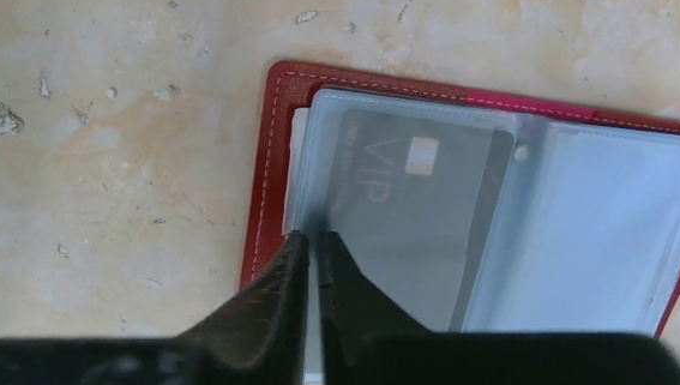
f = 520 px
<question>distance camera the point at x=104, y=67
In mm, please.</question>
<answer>133</answer>
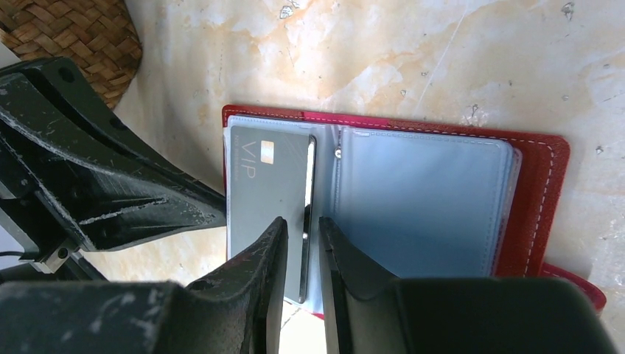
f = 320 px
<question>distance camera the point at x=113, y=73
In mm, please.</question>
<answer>236</answer>
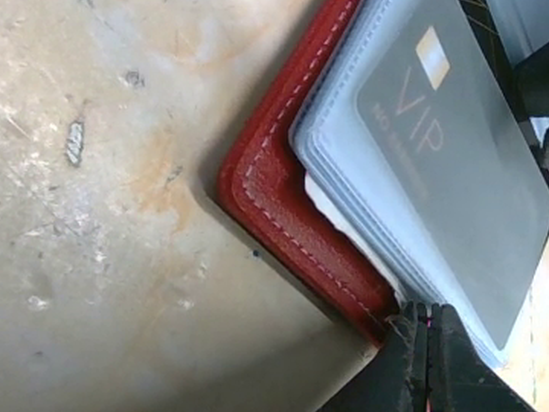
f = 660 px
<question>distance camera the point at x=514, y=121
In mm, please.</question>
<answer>164</answer>
